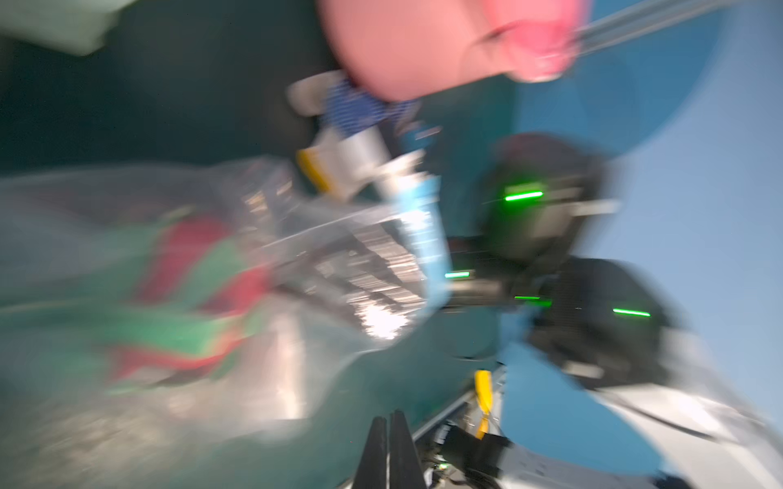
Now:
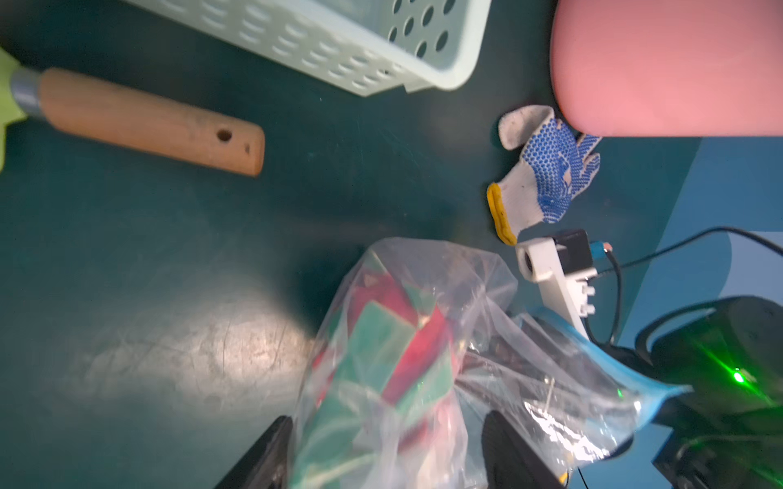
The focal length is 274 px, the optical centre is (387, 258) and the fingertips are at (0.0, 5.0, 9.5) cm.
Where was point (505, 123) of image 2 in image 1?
[297, 92]
